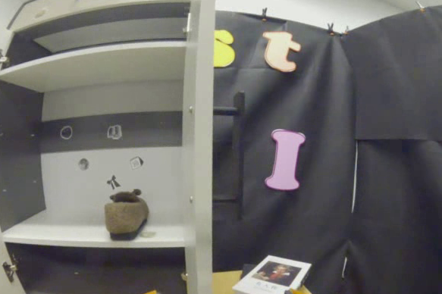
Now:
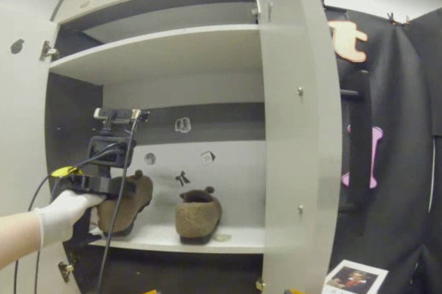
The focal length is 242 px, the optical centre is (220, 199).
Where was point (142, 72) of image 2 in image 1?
[81, 81]
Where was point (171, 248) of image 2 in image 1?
[102, 244]
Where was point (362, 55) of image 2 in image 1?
[292, 65]
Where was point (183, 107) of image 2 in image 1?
[115, 115]
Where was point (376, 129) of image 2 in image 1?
[299, 135]
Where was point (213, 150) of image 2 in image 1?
[141, 155]
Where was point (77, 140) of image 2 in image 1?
[17, 146]
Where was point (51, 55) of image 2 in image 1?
[2, 63]
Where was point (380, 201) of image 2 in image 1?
[303, 201]
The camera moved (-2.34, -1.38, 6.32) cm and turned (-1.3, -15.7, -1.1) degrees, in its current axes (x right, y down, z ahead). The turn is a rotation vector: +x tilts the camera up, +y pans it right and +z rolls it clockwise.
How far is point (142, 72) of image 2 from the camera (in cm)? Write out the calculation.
In image 1: (81, 81)
Lens distortion: too large to triangulate
Depth: about 55.8 cm
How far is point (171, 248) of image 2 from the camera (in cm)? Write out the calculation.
In image 1: (102, 244)
Lens distortion: too large to triangulate
Depth: about 47.0 cm
